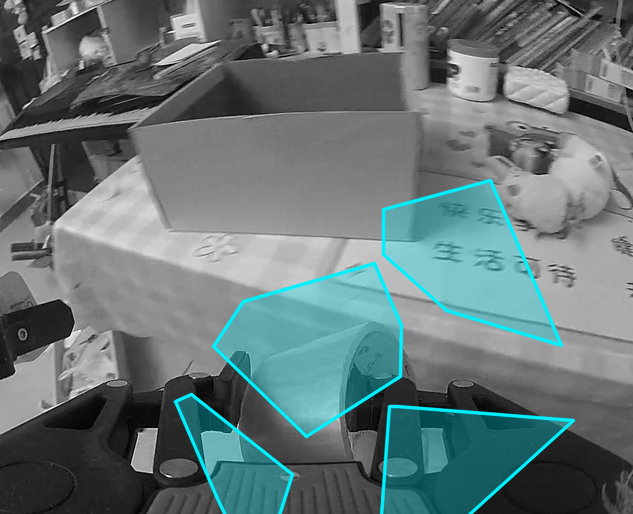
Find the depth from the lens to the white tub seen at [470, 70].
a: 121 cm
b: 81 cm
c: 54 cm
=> c
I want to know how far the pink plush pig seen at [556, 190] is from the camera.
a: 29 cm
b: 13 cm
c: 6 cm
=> a
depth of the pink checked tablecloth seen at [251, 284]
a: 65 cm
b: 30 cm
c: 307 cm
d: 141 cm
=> b
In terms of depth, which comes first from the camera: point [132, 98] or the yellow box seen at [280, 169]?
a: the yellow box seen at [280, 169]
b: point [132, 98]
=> a
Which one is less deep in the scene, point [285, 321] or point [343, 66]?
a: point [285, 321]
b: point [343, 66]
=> a
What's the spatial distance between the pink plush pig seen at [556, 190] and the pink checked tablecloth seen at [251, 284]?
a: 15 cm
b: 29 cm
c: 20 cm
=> b
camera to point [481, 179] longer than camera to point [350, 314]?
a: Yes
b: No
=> a
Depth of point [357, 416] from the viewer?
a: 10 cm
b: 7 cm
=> a
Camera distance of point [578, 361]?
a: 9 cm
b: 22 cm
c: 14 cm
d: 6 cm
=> b
